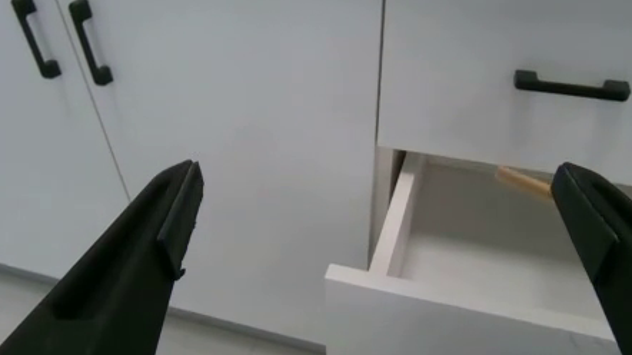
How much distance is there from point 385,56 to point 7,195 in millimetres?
713

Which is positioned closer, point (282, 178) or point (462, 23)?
point (462, 23)

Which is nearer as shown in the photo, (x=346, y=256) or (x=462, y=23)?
(x=462, y=23)

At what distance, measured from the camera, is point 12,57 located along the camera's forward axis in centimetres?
65.6

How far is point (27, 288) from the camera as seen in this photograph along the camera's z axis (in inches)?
41.39

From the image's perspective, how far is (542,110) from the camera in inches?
18.42

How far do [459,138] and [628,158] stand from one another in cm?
17.3

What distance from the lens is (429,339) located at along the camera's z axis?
1.293ft

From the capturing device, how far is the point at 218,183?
0.67 m

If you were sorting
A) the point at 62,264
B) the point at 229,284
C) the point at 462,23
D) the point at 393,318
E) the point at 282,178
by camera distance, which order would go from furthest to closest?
1. the point at 62,264
2. the point at 229,284
3. the point at 282,178
4. the point at 462,23
5. the point at 393,318

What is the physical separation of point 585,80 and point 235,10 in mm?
362

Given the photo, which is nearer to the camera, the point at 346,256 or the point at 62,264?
the point at 346,256

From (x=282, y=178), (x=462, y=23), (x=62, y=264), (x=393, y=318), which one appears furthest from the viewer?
(x=62, y=264)

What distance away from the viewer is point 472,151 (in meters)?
0.52

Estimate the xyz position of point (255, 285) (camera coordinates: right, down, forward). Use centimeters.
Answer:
(-9.8, 18.0, 76.8)

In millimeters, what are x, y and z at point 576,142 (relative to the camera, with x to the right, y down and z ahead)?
(274, -36, 473)

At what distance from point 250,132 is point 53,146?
0.34 m

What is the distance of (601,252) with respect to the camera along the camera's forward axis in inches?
3.99

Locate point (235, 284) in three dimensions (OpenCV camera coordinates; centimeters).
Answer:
(-13.3, 18.1, 78.2)

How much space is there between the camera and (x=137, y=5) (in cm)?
55.1

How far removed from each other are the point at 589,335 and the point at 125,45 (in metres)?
0.57

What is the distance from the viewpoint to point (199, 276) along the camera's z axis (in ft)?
2.63

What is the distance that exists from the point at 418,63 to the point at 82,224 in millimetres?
637
